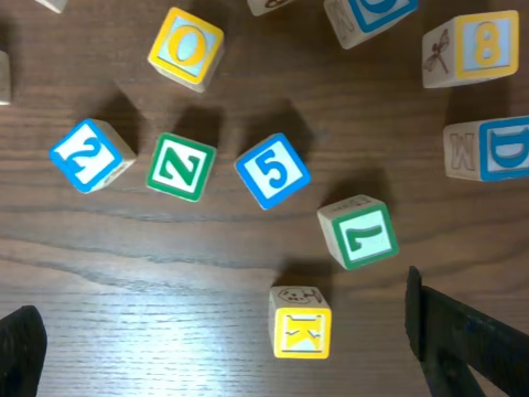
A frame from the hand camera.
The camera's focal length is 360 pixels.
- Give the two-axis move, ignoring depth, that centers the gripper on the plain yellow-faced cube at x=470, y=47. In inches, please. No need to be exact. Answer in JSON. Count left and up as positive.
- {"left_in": -5, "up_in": 3}
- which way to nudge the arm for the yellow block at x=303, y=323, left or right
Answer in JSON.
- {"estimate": "right"}
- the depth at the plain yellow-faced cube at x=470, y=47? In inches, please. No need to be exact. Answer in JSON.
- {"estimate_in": 7}
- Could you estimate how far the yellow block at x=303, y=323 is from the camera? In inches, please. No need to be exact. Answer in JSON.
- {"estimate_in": 8}
